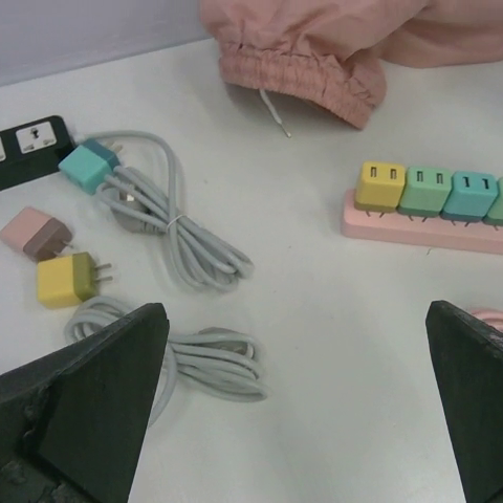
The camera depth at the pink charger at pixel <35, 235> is 41.0 cm.
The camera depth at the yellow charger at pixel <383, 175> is 40.7 cm.
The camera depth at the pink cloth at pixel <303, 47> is 43.3 cm.
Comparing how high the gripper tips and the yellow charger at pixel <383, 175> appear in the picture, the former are lower.
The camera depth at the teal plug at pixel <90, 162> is 45.3 cm.
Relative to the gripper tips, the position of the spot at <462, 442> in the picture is lower.
